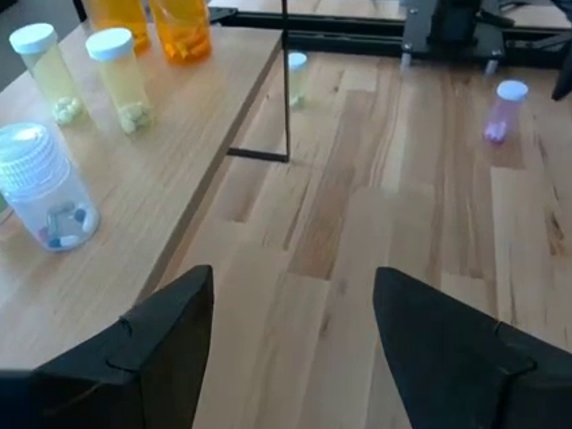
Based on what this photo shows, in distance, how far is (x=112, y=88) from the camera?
0.259m

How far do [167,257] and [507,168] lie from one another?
37.0 cm

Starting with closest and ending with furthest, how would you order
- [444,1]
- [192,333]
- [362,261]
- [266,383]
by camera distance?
[192,333]
[266,383]
[362,261]
[444,1]

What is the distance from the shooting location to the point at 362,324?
0.343m

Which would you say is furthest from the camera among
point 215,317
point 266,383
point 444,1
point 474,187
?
point 444,1

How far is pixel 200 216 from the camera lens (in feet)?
1.388

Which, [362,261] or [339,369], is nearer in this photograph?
[339,369]

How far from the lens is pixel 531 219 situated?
15.88 inches

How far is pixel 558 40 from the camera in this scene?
0.553m

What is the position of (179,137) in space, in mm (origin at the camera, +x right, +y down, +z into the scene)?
(-69, -49, 274)

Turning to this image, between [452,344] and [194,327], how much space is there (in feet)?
0.151

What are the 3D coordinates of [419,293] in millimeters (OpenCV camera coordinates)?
(27, 16, 89)

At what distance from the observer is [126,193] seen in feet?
0.799

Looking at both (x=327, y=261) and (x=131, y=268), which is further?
(x=327, y=261)

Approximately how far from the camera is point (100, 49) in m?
0.237

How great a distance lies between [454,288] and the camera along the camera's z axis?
360mm

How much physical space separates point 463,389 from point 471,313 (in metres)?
0.015

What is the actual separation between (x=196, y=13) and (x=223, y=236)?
193 millimetres

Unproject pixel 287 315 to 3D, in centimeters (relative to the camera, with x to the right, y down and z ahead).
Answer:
(0.1, 8.2, 35.1)

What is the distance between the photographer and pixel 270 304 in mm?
357

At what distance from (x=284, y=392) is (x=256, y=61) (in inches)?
9.74

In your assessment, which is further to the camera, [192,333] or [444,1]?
[444,1]

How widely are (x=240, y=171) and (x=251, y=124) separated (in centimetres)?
8.1
